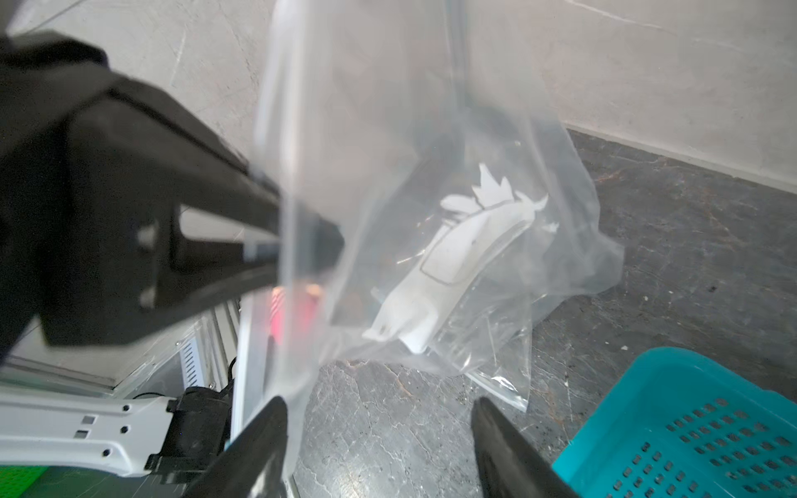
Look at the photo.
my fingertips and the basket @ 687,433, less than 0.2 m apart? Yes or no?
no
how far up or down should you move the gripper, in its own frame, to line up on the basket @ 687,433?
down 0.163 m
